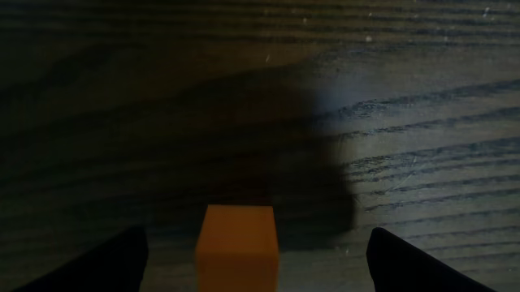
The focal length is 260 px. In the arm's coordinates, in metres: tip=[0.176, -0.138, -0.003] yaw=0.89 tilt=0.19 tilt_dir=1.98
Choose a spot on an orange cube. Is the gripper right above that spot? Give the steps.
Orange cube: at (236, 248)
Spot straight below the gripper: (254, 243)
Gap right in the image ≈ -0.005 m
Gap up in the image ≈ 0.013 m
Image right, in the arm's axes = (cos(yaw), sin(yaw)) = (cos(0.89), sin(0.89)) = (0.629, 0.777)
Image up, in the arm's axes = (-sin(yaw), cos(yaw)) = (-0.777, 0.629)
Move = gap right × image right + gap up × image up = -0.005 × (0.629, 0.777) + 0.013 × (-0.777, 0.629) = (-0.013, 0.004) m
Target = tip + move = (0.176, -0.138) + (-0.013, 0.004) = (0.163, -0.134) m
Length of the move = √((-0.013)² + 0.004²) = 0.014 m
Lined up (within 0.02 m)? 0.014 < 0.02, so yes
